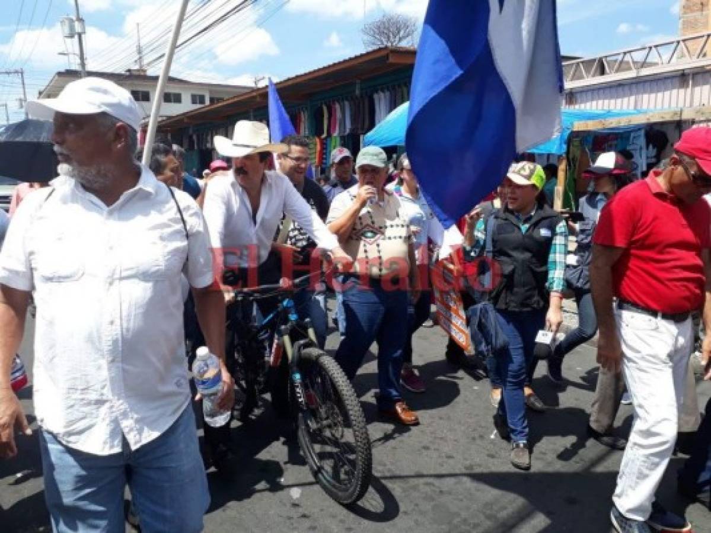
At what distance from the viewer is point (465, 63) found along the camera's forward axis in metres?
2.32

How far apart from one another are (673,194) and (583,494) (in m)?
1.71

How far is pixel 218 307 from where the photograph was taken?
7.36 feet

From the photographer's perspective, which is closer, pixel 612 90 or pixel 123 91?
pixel 123 91

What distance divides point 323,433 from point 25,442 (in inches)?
84.8

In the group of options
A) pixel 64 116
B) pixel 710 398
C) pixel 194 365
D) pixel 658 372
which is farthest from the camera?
pixel 710 398

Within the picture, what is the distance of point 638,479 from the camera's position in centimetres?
265

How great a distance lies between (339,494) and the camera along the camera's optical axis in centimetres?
313

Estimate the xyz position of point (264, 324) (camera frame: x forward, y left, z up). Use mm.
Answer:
(3623, 564, -359)

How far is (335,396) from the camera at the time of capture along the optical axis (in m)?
3.22

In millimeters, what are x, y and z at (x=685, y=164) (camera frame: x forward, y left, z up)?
(2555, -1447, 448)

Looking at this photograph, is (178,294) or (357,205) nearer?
(178,294)

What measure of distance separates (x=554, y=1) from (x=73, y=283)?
2.19m

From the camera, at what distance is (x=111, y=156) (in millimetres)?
1863

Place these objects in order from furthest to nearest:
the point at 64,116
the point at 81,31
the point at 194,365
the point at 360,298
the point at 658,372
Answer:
the point at 81,31 > the point at 360,298 > the point at 658,372 > the point at 194,365 > the point at 64,116

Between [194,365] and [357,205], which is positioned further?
[357,205]

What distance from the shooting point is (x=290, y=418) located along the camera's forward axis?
3949mm

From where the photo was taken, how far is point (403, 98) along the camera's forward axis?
1097 centimetres

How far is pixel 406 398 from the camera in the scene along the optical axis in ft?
15.3

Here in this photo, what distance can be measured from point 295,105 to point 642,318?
13.2 metres

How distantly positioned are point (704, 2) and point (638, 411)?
20479 millimetres

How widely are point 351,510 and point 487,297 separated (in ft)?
5.17

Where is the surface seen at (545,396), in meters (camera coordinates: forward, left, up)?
(4.60, -1.50, -1.03)
